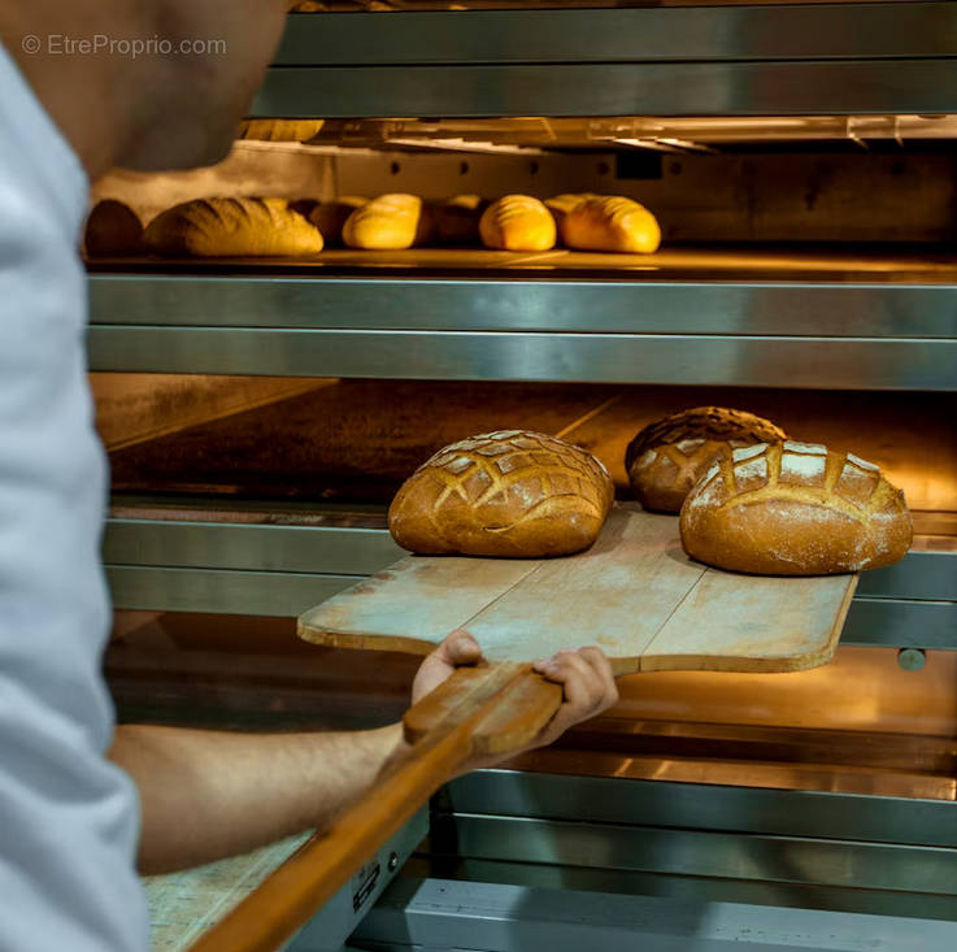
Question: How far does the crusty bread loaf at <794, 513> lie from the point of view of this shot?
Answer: around 204.9 centimetres

